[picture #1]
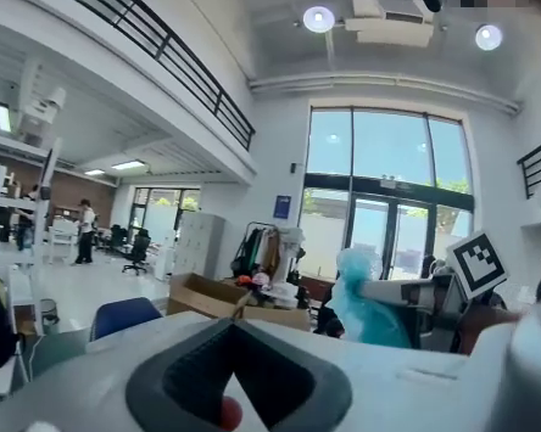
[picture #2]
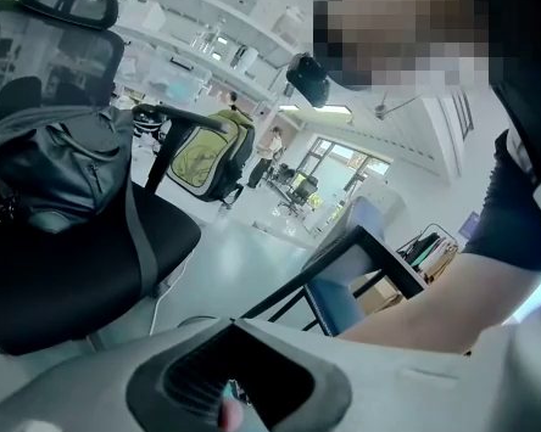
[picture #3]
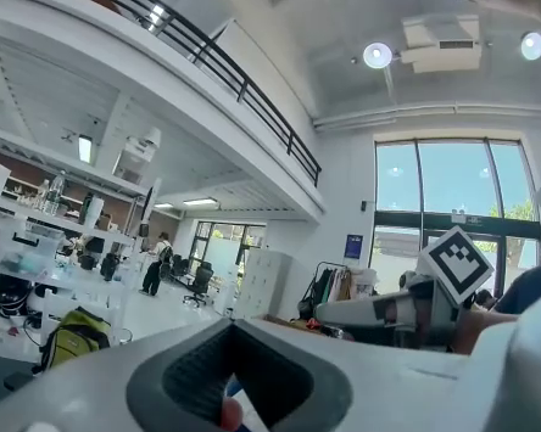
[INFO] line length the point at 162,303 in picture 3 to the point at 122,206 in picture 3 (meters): 3.35
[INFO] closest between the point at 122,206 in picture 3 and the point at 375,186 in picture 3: point at 375,186 in picture 3
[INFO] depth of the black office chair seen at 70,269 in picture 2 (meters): 0.17
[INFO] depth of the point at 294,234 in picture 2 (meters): 3.54
